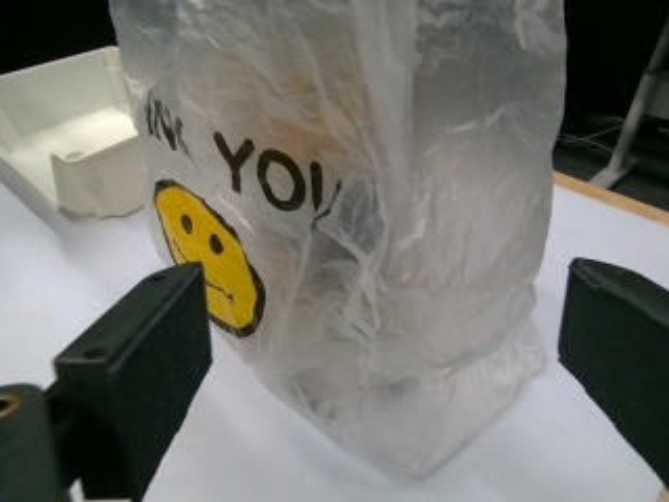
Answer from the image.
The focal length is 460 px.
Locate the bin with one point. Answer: [61, 126]
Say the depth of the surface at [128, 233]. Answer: ~44.6 cm
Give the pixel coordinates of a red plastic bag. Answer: not in this picture
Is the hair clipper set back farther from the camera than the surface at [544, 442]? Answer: hair clipper not visible
